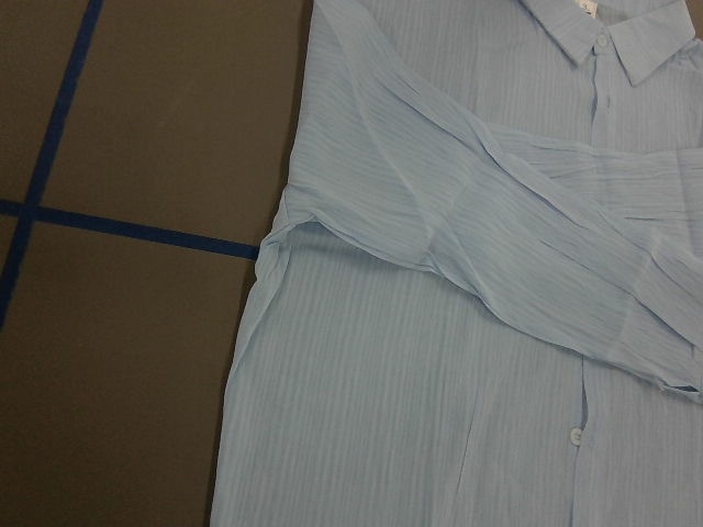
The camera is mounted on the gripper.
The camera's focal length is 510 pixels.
Q: Farther one, the spot at column 415, row 457 or the spot at column 497, row 148?
A: spot at column 497, row 148
Q: Need to know if the spot at column 171, row 391 is further from the camera than the spot at column 419, row 163.
A: no
Q: Please report the distance between the lens and the spot at column 439, row 435. Use centimeters.
A: 35.9
Q: Answer this for the image: the spot at column 297, row 286 closer to the camera than the spot at column 674, row 219?
A: yes
Q: So how far is the spot at column 497, row 148 from the spot at column 297, row 286, in centimeters?
A: 20.7
Q: From the spot at column 674, row 219, how far is the spot at column 439, row 435, in centimeters?
A: 29.8
